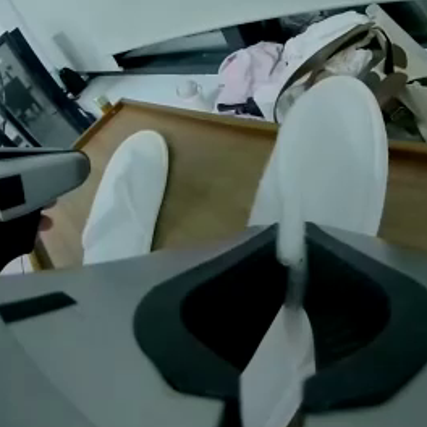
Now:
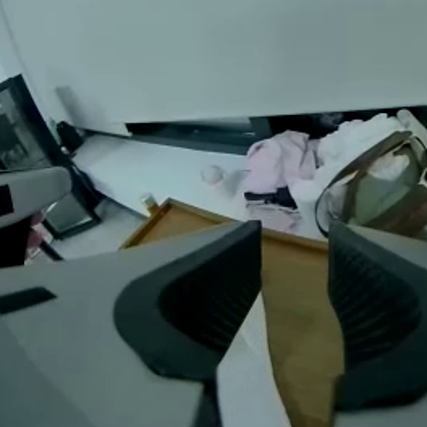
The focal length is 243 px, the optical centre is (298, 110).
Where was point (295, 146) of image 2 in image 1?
[267, 55]
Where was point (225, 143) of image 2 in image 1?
[208, 64]
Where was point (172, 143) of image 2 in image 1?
[160, 71]
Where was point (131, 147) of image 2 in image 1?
[126, 82]
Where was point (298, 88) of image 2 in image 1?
out of view
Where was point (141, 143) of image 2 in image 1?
[134, 76]
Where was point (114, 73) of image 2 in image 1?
[95, 6]
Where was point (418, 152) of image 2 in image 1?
[382, 46]
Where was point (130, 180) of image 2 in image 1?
hidden
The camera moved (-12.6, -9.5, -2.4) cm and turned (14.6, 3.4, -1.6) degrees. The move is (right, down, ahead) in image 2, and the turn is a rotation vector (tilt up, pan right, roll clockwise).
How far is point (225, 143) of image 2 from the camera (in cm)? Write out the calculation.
Match in image 1: (208, 64)
Lens distortion: small
Corrected for the turn = (208, 64) rotated by (-14.6, -3.4, 1.6) degrees = (193, 123)
Disparity in x = 193 − 225 = -32 px
Pixels from centre = 193 − 298 = -105 px
Depth = (focal length × move right − pixels from centre × move ahead) / disparity = (243 × (-12.6) − (-105) × (-2.4)) / (-32) = (-3061.8 − 252) / (-32) = -3313.8 / (-32) = 103.6 cm
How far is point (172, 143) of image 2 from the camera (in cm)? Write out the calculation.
Match in image 1: (160, 71)
Lens distortion: too large to triangulate
Estimated depth ≈ 114.0 cm
